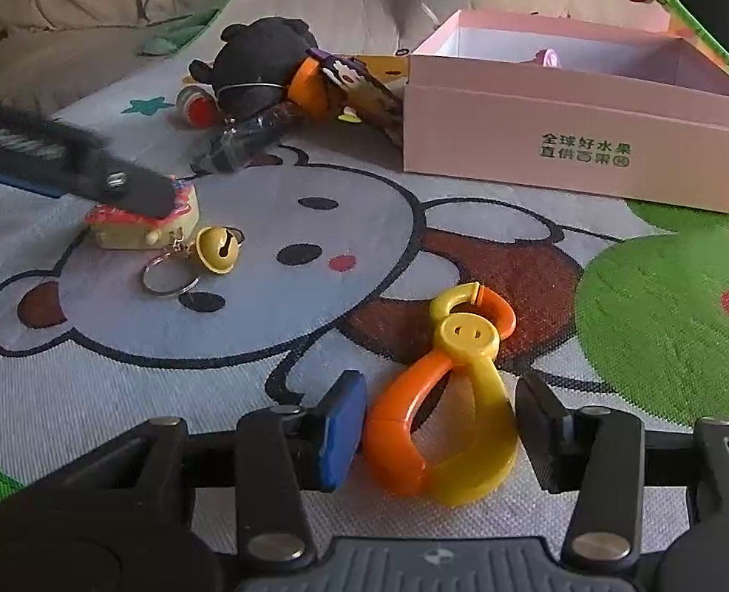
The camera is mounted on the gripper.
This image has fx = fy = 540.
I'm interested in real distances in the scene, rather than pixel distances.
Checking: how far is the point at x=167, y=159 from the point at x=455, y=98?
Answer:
0.195 metres
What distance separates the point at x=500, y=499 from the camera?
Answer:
0.136 metres
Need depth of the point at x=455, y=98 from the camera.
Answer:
0.273 metres
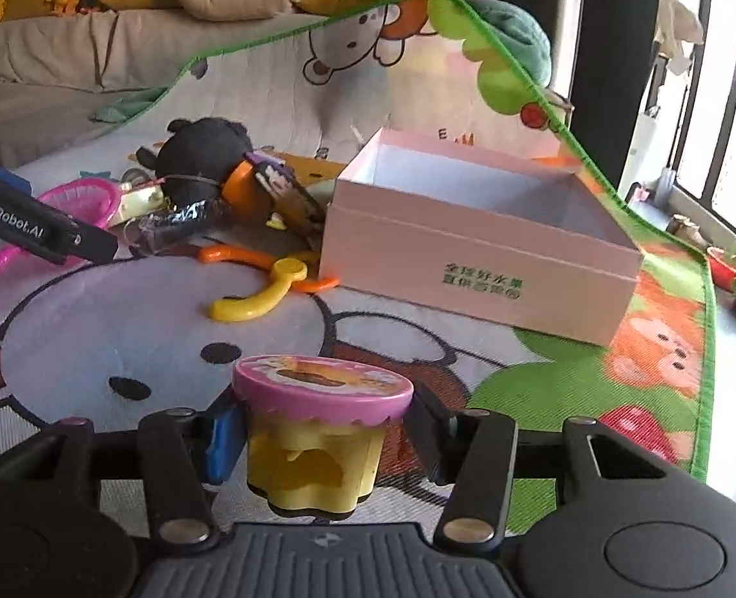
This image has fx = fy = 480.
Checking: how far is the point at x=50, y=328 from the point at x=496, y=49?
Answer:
0.691 metres
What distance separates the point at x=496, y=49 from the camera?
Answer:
0.648 metres
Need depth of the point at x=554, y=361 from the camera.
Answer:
0.277 metres
